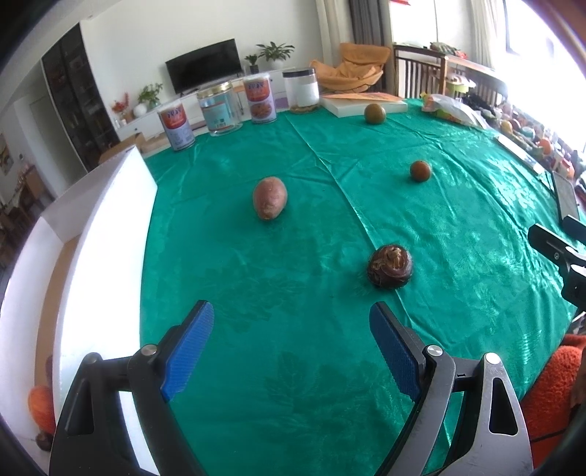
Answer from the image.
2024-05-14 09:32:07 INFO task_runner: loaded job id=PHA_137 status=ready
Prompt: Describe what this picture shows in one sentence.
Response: Robot grippers reach over a table covered with a shiny green cloth that holds a few brownish round objects, with a white box on the left and several cans or jars at the far edge.

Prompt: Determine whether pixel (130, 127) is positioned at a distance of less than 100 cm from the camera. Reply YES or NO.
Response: NO

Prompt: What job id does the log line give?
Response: PHA_137

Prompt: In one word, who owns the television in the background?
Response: Unknown

